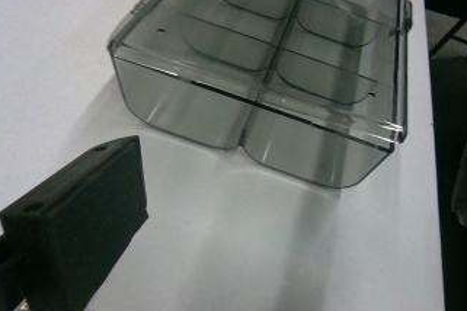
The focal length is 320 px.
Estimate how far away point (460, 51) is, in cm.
118.0
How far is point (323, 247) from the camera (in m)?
0.146
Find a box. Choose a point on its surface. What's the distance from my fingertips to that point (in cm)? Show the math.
Where the fingertips would meet: pixel (296, 157), depth ≈ 11.4 cm
Box: pixel (266, 71), depth ≈ 18.4 cm
Forward = object depth - fingertip depth = 18.4 - 11.4 = 7.0 cm
Right of the fingertips ≈ -1.1 cm
Down from the fingertips ≈ -4.5 cm
Straight-line distance = √(forward² + right² + down²) = √(7.0² + (-1.1)² + (-4.5)²) = 8.4 cm
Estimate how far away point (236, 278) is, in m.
0.132
